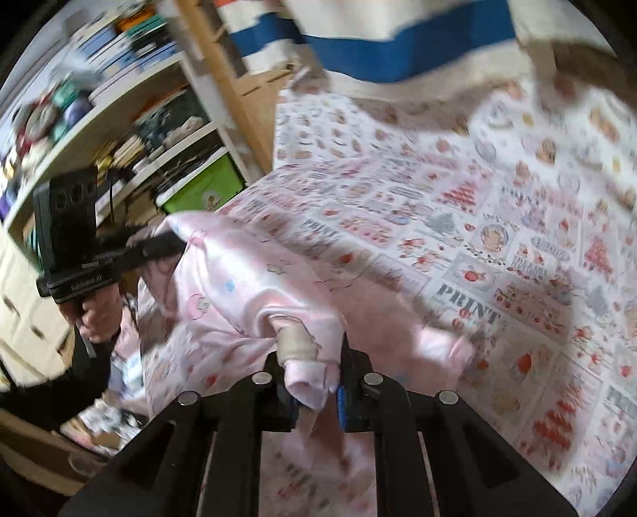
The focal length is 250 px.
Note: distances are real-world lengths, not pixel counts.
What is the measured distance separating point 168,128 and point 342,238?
1.200 metres

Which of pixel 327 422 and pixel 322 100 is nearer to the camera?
pixel 327 422

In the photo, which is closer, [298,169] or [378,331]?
[378,331]

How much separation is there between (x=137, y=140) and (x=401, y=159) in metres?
1.221

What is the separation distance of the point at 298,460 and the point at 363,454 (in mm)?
42

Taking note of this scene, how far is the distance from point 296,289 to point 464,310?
12.3cm

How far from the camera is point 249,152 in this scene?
3.990 feet

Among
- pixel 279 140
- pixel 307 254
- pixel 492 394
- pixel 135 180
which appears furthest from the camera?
pixel 135 180

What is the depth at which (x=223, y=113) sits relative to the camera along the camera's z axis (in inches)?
40.38

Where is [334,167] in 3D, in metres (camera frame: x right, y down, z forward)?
(0.026, -0.171, 0.394)

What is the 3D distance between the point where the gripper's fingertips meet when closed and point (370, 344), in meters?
0.032

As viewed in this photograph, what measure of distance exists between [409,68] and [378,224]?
0.183 metres

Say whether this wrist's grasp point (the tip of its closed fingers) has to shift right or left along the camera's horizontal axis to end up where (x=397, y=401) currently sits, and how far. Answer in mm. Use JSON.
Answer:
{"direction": "right", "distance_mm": 24}

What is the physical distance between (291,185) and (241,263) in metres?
0.303

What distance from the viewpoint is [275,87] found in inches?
29.39

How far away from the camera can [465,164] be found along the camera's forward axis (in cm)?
26.2

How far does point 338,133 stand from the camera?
1.546 ft

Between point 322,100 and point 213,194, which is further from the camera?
point 213,194

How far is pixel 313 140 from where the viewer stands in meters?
0.559

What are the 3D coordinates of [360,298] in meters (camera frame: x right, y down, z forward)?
(0.030, 0.023, 0.175)

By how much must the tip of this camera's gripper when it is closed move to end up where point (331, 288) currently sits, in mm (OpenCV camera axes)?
(9, -19, 65)

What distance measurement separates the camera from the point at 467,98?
0.214m

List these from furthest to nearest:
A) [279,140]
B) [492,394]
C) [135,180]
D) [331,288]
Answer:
1. [135,180]
2. [279,140]
3. [331,288]
4. [492,394]

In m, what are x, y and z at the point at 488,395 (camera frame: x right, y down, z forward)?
(0.103, 0.078, 0.107)

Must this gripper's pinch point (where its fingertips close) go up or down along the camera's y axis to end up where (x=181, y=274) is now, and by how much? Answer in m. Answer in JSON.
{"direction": "up", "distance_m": 0.031}

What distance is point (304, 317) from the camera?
10.3cm

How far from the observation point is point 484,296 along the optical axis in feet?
0.493
